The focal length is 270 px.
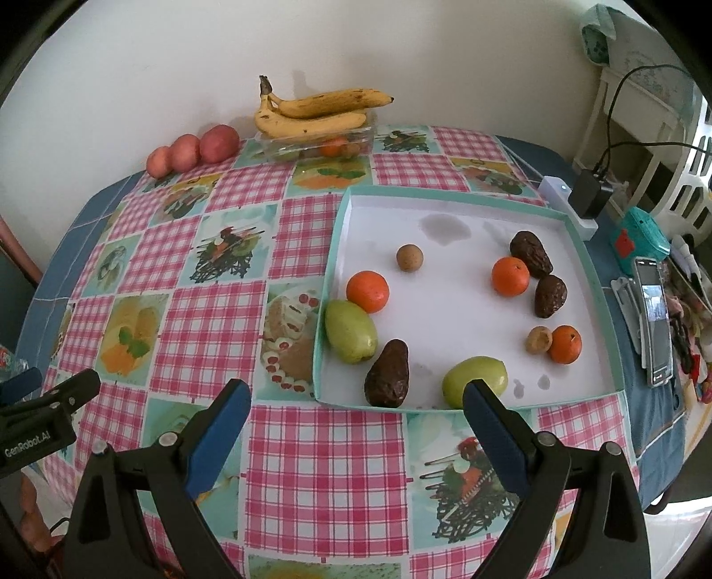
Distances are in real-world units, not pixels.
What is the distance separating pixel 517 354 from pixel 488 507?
0.133 m

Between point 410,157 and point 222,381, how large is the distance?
393mm

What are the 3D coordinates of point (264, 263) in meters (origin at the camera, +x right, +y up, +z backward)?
(-0.097, 0.045, -0.278)

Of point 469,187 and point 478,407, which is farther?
point 469,187

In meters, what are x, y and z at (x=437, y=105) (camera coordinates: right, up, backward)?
(0.159, 0.384, -0.402)

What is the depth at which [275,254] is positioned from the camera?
0.934 ft

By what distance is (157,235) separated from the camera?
1.053ft

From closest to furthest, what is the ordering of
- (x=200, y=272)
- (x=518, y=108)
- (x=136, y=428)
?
(x=136, y=428), (x=200, y=272), (x=518, y=108)

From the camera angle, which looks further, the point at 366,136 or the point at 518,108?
the point at 518,108

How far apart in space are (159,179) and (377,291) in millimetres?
541

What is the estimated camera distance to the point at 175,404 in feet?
0.663

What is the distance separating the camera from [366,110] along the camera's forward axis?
13.50 inches

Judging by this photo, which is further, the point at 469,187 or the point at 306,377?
the point at 469,187

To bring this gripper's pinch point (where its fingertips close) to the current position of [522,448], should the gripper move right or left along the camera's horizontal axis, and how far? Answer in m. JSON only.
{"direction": "right", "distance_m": 0.047}

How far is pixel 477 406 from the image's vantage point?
90mm

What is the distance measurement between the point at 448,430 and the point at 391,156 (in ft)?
1.251

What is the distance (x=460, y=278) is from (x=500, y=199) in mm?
120

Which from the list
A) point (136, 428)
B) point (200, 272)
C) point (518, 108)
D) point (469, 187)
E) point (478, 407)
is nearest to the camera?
point (478, 407)

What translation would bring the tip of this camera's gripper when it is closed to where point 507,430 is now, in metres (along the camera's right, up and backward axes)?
(0.046, -0.002, 0.060)

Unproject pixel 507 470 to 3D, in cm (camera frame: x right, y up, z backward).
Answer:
(4.7, -5.1, -6.4)

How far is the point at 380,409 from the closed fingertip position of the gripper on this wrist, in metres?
0.054

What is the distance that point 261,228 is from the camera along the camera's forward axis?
30.6cm

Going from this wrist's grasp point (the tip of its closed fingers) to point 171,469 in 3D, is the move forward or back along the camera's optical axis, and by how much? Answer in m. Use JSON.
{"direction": "back", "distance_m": 0.078}

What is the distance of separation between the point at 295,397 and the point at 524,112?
0.644 m

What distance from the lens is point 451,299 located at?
239 mm

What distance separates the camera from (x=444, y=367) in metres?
0.210

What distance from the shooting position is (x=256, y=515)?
15.2 centimetres
